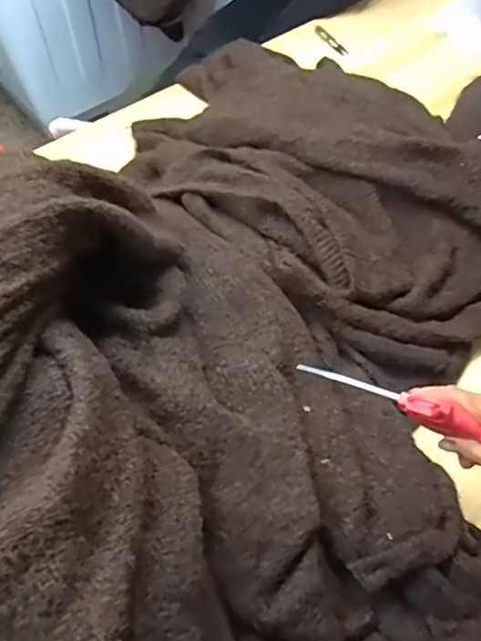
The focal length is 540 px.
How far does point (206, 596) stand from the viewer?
481 mm

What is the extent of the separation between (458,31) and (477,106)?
0.293 metres

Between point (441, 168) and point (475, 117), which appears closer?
point (441, 168)

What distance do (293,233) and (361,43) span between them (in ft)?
2.508

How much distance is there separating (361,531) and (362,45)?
105.6 centimetres

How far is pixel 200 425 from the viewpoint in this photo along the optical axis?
1.636ft

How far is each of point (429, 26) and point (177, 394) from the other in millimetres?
1090

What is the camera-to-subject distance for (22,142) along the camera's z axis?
1.879m

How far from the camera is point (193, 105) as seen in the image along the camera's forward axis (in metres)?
0.935

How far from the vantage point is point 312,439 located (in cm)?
55.9

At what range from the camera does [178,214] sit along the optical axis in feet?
2.288

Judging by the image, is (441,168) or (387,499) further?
(441,168)

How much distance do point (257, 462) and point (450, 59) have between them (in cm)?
107.2

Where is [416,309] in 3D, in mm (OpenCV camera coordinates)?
(232, -15, 695)

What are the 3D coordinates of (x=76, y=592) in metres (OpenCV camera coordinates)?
(-0.107, 0.179, 0.391)

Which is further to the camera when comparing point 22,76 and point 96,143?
point 22,76

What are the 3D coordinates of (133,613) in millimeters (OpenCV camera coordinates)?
(-74, 207, 417)

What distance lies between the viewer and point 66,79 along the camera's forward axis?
1.547 metres

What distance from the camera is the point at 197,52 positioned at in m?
1.248

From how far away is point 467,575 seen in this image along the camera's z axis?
0.556 metres

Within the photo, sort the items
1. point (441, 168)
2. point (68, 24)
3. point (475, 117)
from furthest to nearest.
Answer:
point (68, 24), point (475, 117), point (441, 168)

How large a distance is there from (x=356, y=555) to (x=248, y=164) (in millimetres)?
516

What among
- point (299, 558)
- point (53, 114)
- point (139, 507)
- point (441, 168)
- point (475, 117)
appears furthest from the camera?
point (53, 114)
